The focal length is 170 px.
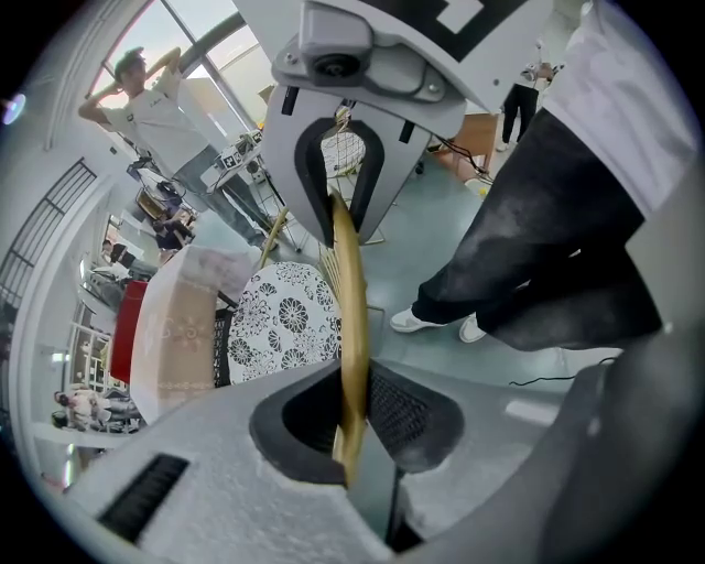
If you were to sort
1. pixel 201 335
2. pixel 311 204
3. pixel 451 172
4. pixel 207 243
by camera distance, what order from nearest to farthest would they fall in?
pixel 311 204 → pixel 201 335 → pixel 451 172 → pixel 207 243

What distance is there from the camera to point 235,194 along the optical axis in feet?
3.121

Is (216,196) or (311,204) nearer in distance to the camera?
(311,204)

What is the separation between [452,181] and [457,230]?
495 millimetres

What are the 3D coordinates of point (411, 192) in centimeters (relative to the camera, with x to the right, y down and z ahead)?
(42.9, -63.2, 110.0)

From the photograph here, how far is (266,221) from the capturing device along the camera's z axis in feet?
4.371

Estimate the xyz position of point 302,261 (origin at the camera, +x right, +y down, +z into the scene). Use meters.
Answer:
(-0.354, -0.119, 1.139)

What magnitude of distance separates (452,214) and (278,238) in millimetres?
1347

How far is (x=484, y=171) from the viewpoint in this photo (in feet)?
3.426

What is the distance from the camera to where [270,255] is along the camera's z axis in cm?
128.9

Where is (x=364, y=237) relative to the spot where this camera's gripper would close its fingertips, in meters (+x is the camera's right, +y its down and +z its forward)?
(0.001, -0.085, 0.017)

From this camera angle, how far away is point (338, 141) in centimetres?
76.0

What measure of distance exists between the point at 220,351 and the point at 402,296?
92.1cm

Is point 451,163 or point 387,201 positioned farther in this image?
point 451,163

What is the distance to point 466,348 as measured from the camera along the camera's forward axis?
0.633 m

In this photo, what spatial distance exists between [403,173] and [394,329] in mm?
764

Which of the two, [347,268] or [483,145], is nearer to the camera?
[347,268]

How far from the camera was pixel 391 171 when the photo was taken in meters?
0.092

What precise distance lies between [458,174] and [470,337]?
1216 mm

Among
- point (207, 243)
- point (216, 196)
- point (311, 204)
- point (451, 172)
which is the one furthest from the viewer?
point (207, 243)

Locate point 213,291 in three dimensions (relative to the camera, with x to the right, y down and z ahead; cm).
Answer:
(-50.9, 4.7, 50.2)

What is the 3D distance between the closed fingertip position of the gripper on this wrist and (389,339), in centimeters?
71.0

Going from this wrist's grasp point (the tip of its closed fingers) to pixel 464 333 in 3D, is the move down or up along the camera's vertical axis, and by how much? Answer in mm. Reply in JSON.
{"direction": "down", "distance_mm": 185}

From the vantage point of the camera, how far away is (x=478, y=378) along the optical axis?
0.561 metres

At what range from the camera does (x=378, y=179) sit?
0.095 meters

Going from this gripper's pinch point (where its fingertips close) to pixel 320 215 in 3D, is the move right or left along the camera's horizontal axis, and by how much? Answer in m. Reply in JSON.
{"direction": "left", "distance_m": 0.031}

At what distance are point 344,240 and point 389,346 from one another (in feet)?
2.440
